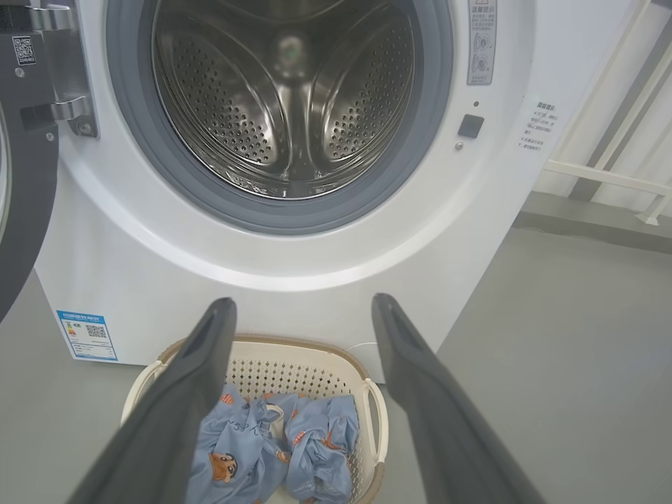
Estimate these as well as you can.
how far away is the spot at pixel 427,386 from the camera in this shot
7.5 cm.
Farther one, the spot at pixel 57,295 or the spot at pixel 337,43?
The spot at pixel 57,295.
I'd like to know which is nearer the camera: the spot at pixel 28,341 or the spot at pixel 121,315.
The spot at pixel 121,315.
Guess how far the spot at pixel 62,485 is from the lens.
39.6 cm.
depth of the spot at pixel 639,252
127.8 cm.
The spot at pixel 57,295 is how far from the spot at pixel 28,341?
19.9 cm.
